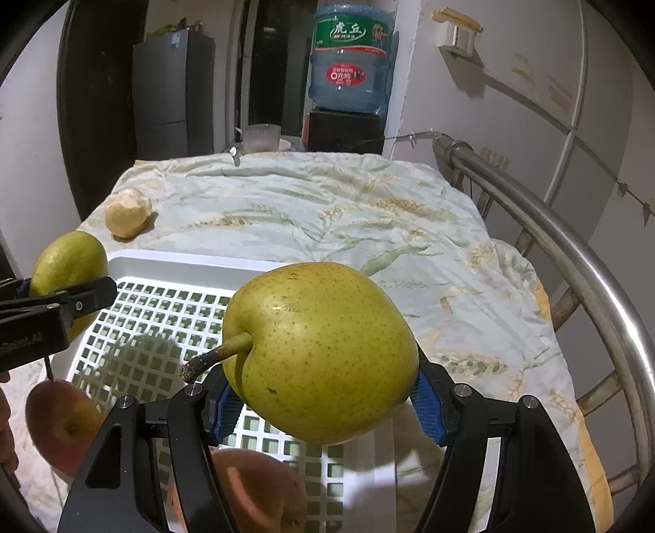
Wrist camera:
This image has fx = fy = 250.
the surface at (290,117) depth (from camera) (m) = 2.29
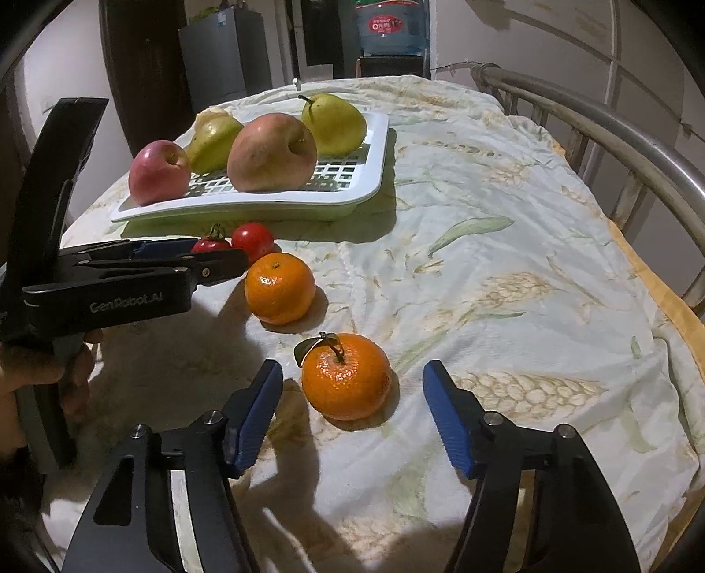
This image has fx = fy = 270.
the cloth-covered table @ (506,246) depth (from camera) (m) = 0.18
